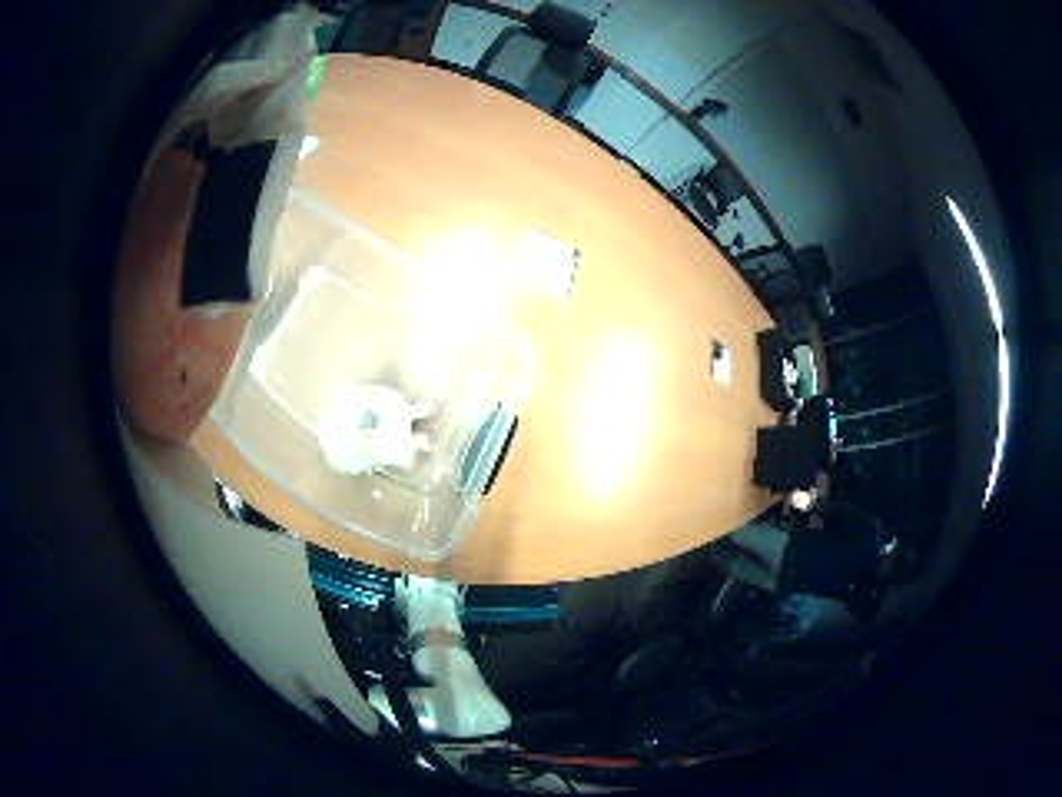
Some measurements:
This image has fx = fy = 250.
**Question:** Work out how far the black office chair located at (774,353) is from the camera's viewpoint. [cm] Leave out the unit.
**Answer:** 105.4

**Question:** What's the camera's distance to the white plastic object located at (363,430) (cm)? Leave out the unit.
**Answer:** 28.3

